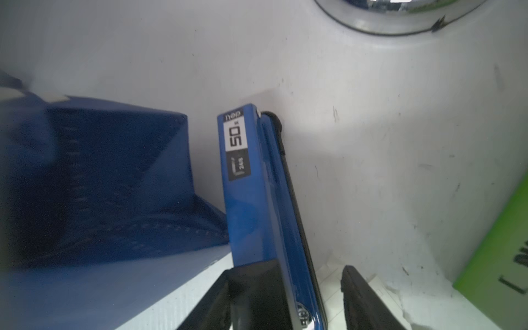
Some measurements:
In this picture, the glossy blue stapler at (251, 186) is left of the gripper or right?
[A] right
[B] left
Answer:
[B] left
How far in front of the end effector tip, along its axis, is the glossy blue stapler at (251, 186)?
Answer:
0.8 in.
The glossy blue stapler at (251, 186): how far above or below the gripper axis, as the wrist camera sees it?
[A] up by 1.5 in
[B] down by 1.5 in
Answer:
[A] up by 1.5 in
